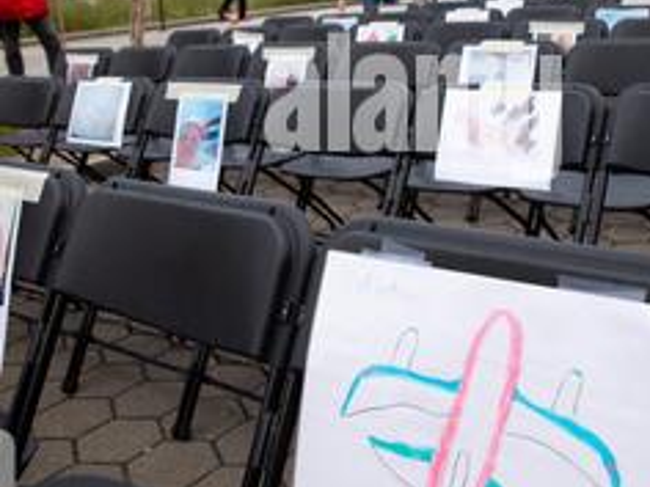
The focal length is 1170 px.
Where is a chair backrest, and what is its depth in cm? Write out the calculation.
Location: (183, 265)
Opposite edges: (67, 243), (285, 287)
Span in pixels = sqrt((285 - 67)^2 + (287 - 243)^2) = 222 px
Physical span: about 42.4 cm
Depth = focal length * physical span / span in pixels = 1170 * 42.4 / 222 = 223.5 cm
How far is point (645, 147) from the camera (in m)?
2.973
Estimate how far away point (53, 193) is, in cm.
245.7
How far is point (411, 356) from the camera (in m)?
1.990
